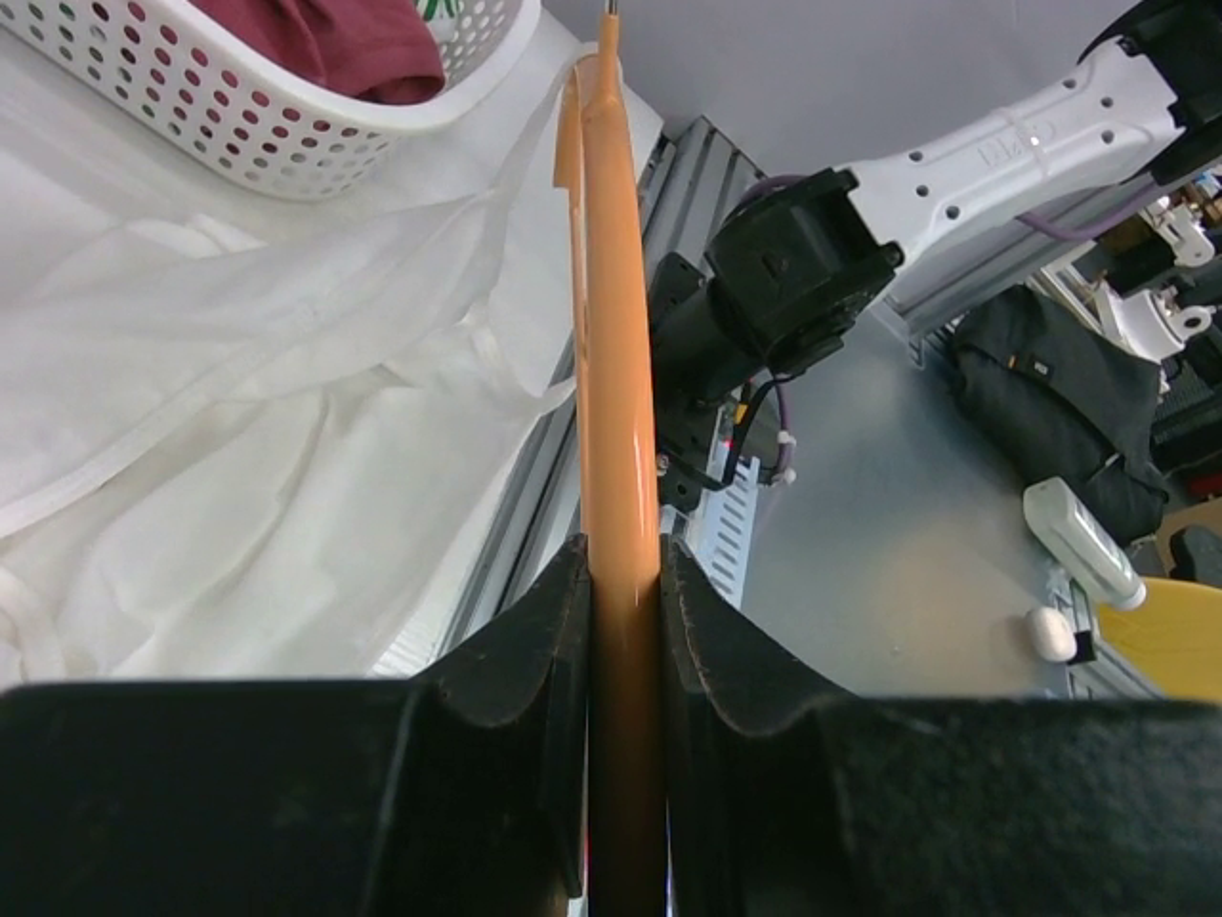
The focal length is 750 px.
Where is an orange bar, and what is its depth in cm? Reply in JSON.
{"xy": [608, 262], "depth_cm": 14.1}
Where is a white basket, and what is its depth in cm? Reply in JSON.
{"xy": [287, 138], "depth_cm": 30.6}
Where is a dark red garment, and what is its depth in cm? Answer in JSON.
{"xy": [367, 48], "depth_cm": 34.7}
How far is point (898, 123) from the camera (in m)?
0.63
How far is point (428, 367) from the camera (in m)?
0.37
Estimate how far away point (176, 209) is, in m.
0.32
